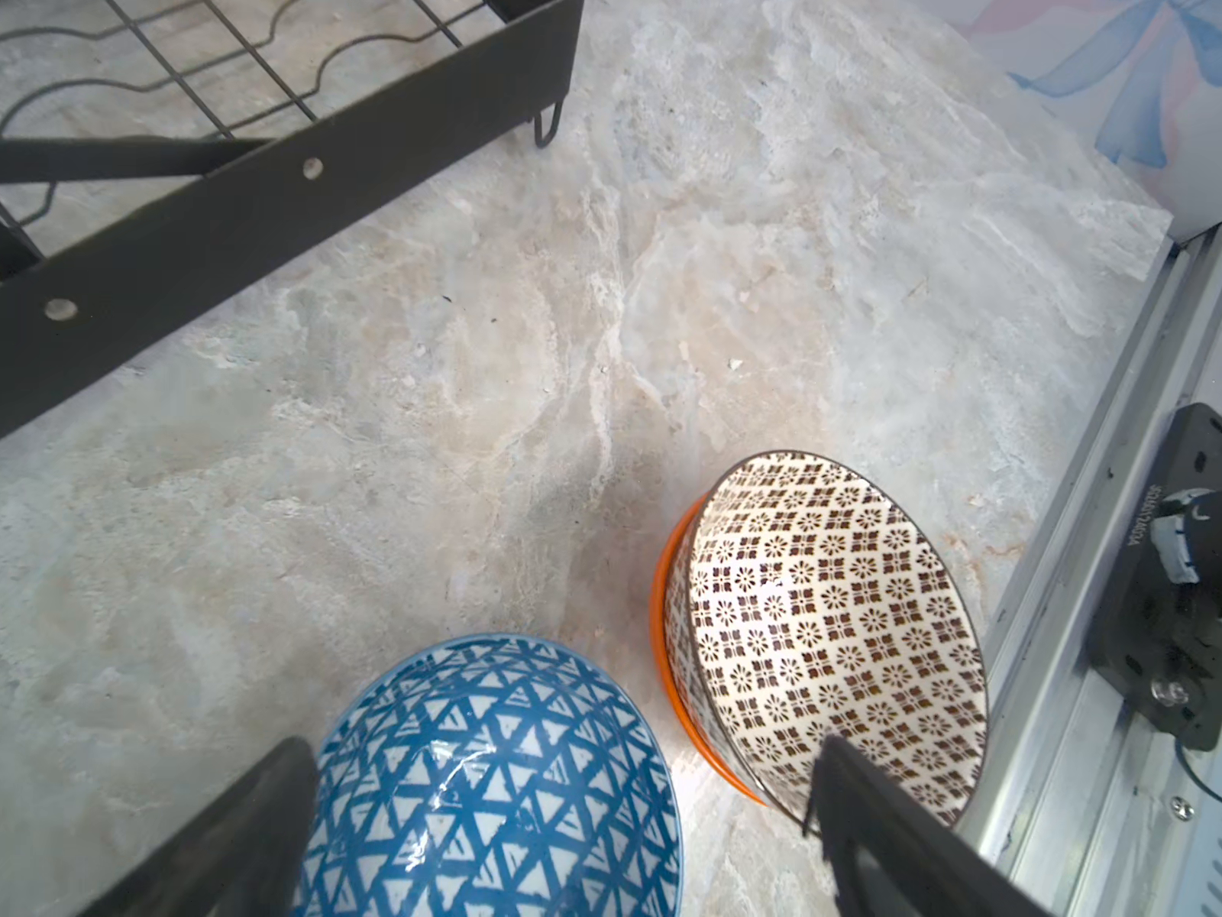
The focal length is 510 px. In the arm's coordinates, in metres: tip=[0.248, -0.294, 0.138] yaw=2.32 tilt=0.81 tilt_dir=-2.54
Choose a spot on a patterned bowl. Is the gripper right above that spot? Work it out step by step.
Patterned bowl: pixel (493, 791)
Spot straight below the gripper: (515, 712)
Offset right in the picture ≈ -0.008 m
Offset up in the picture ≈ -0.026 m
Picture right, in the arm's axes = (cos(yaw), sin(yaw)) = (cos(2.32), sin(2.32)) = (-0.681, 0.732)
Picture up, in the arm's axes = (-sin(yaw), cos(yaw)) = (-0.732, -0.681)
Move = offset right × picture right + offset up × picture up = -0.008 × (-0.681, 0.732) + (-0.026) × (-0.732, -0.681) = (0.024, 0.012) m
New position = tip + move = (0.248, -0.294) + (0.024, 0.012) = (0.272, -0.282) m
Distance to move = √(0.024² + 0.012²) = 0.027 m
Lined up (within 0.02 m)? 0.027 ≥ 0.02, so no
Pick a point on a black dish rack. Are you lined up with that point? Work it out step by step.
Black dish rack: pixel (340, 119)
Spot straight below the gripper: (515, 712)
Offset right in the picture ≈ -0.074 m
Offset up in the picture ≈ 0.193 m
Picture right, in the arm's axes = (cos(yaw), sin(yaw)) = (cos(2.32), sin(2.32)) = (-0.681, 0.732)
Picture up, in the arm's axes = (-sin(yaw), cos(yaw)) = (-0.732, -0.681)
Move = offset right × picture right + offset up × picture up = -0.074 × (-0.681, 0.732) + 0.193 × (-0.732, -0.681) = (-0.091, -0.186) m
New position = tip + move = (0.248, -0.294) + (-0.091, -0.186) = (0.157, -0.480) m
Distance to move = √((-0.091)² + (-0.186)²) = 0.207 m
Lined up (within 0.02 m)? 0.207 ≥ 0.02, so no
